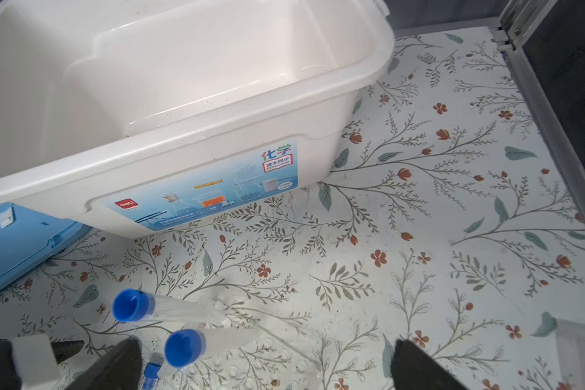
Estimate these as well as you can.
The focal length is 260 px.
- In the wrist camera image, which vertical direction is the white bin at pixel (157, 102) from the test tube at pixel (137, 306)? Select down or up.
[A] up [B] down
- [A] up
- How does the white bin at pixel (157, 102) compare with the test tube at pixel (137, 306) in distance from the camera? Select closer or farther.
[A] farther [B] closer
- [A] farther
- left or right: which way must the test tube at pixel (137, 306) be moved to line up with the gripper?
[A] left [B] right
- [B] right
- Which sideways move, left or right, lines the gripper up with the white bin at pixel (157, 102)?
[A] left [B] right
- [A] left
